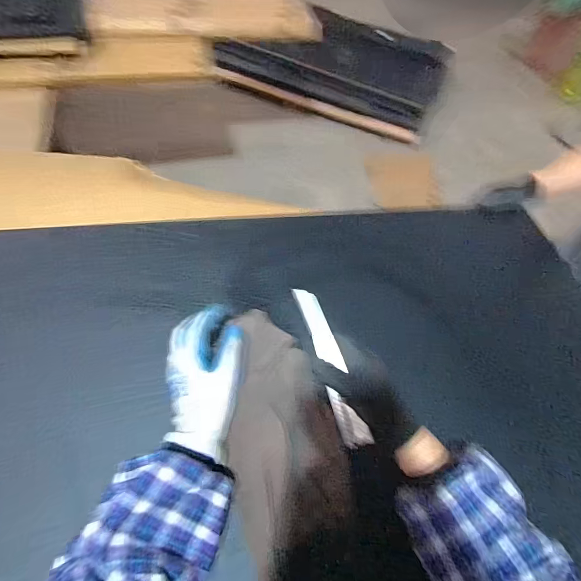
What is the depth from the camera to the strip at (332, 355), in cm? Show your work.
Opposite edges: (303, 289), (360, 446)
True size across the view ~ 21.7 cm
Apparent size = sqrt((360 - 303)**2 + (446 - 289)**2) = 167 px
Focal length ~ 360 px
Depth = focal length * true size / apparent size = 360 * 21.7 / 167 = 46.8 cm
